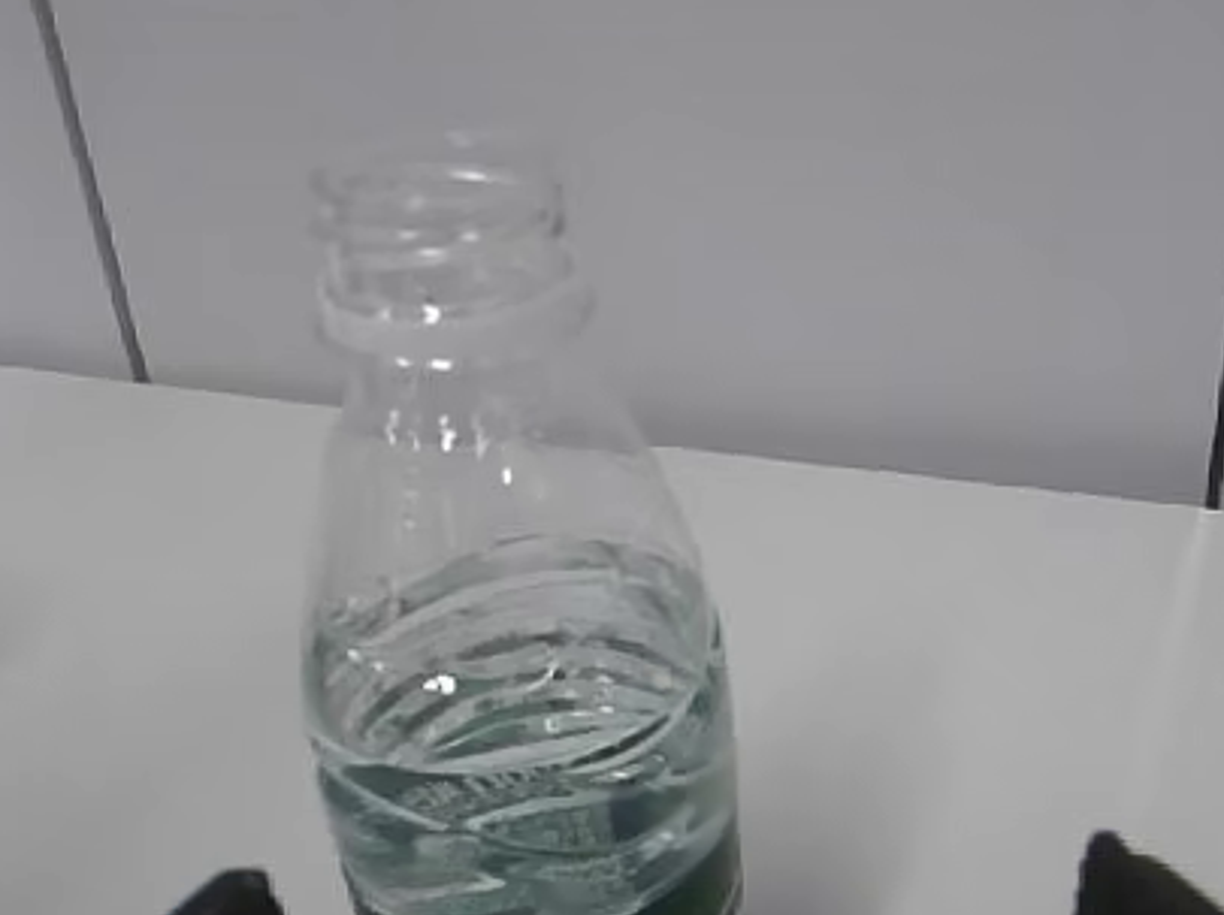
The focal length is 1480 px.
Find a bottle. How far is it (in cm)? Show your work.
Location: (515, 659)
Edge pixels: (308, 728), (725, 676)
Size in the image = √((725 − 308)² + (728 − 676)²) = 420 px
True size ≈ 5.9 cm
Distance from the camera = focal length × true size / size in the image = 1480 × 5.9 / 420 = 20.8 cm
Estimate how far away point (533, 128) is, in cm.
49.1
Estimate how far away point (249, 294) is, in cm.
56.8
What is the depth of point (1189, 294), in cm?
44.6
